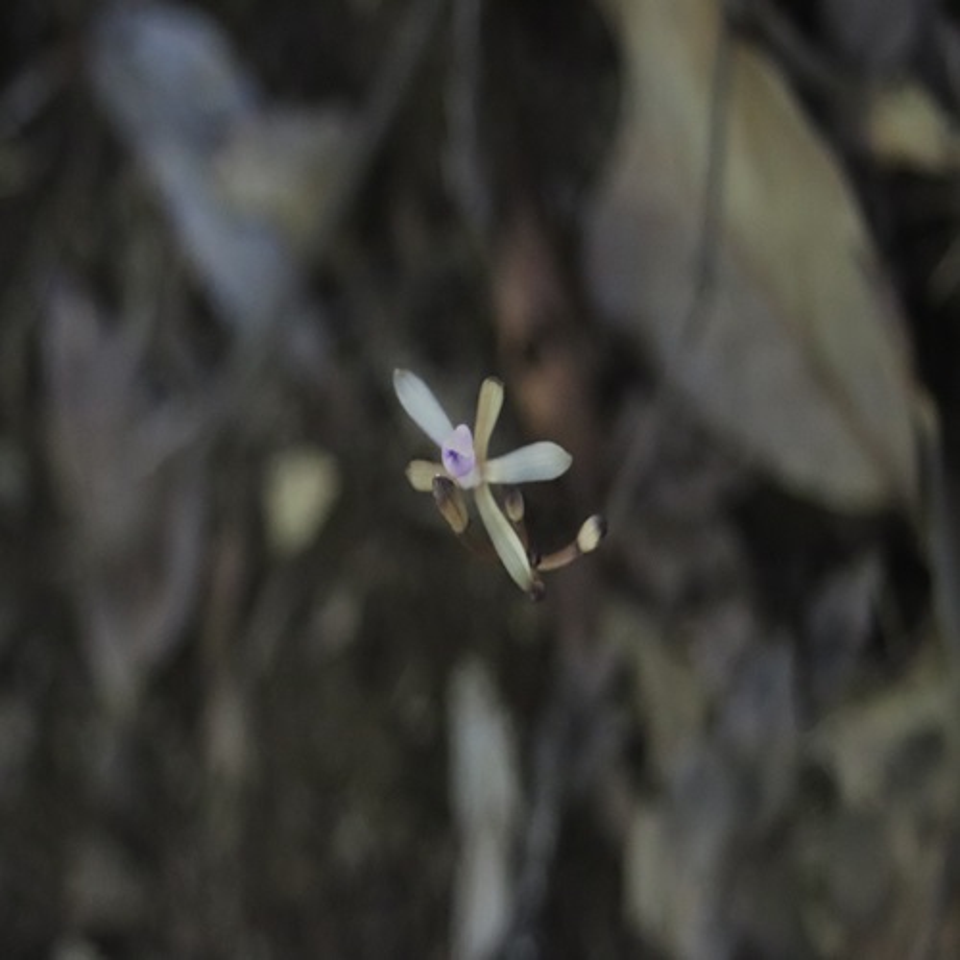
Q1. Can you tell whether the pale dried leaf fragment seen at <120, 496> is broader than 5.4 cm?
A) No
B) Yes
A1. A) No

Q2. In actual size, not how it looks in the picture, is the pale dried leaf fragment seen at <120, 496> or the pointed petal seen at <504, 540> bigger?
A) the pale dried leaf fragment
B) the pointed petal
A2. A) the pale dried leaf fragment

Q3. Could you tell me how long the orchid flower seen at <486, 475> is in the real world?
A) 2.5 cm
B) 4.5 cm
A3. A) 2.5 cm

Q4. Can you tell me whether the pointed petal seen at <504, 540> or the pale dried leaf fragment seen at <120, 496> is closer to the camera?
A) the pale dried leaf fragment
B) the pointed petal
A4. B) the pointed petal

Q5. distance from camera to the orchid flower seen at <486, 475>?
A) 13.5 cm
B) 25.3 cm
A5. B) 25.3 cm

